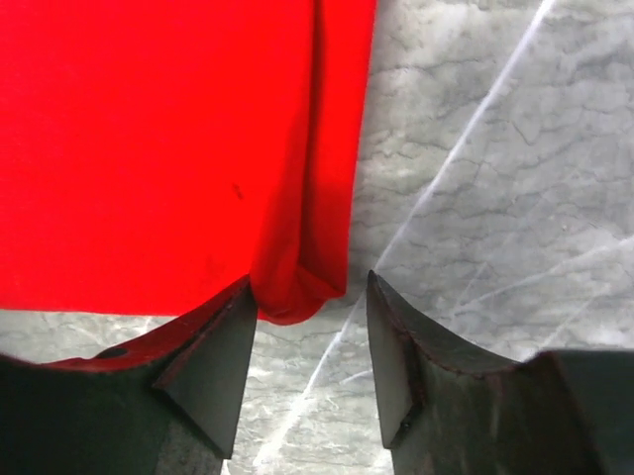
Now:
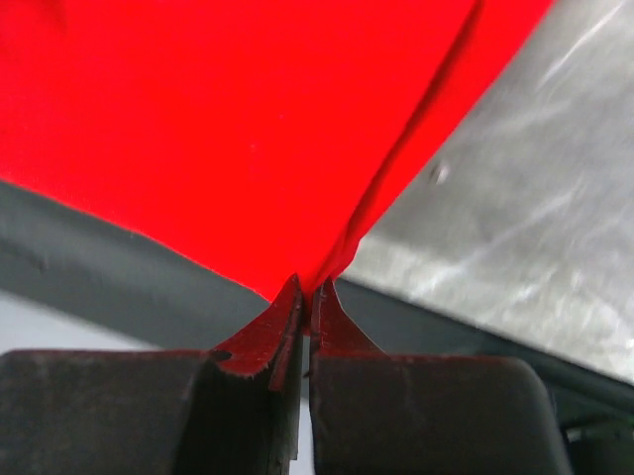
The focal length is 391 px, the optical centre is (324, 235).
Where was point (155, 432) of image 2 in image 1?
on the gripper
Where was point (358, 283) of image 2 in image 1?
out of view
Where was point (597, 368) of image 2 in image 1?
out of view
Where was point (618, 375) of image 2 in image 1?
out of view
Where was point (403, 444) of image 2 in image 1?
on the gripper
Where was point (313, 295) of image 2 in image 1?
on the gripper
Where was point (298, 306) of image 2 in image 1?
on the gripper
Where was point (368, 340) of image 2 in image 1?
on the gripper
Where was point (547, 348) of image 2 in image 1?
out of view
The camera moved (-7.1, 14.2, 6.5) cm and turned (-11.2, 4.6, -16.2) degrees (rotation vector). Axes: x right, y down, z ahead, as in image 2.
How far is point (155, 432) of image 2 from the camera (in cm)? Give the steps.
In image 1: it moves with the camera, so can't triangulate
Depth by eye ≈ 3.0 cm
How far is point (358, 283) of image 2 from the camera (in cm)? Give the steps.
In image 1: out of view, so can't triangulate
Depth by eye ≈ 21.6 cm
